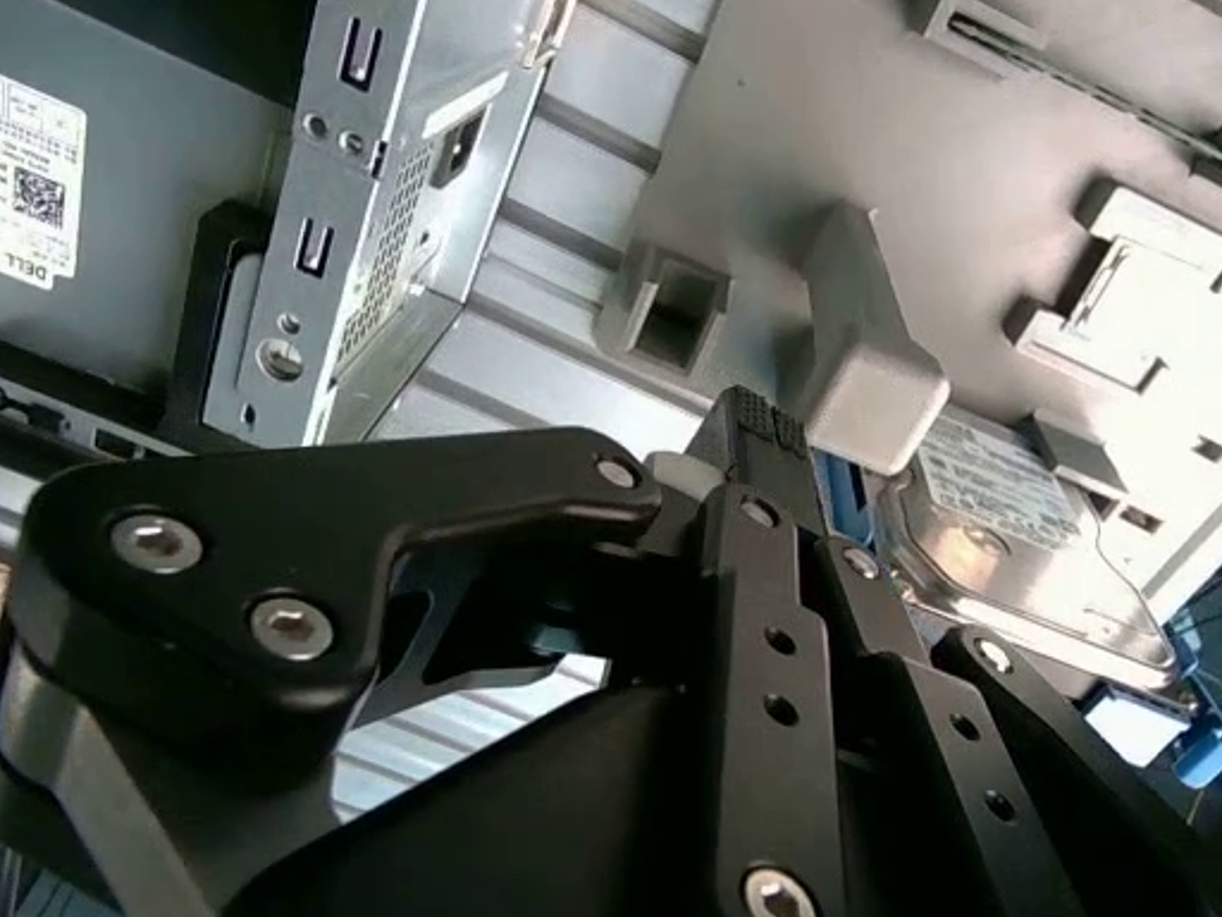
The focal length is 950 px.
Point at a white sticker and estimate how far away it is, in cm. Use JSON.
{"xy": [8, 139], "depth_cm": 19.0}
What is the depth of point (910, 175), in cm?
33.2
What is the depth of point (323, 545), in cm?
8.0
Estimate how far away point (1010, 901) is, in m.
0.073
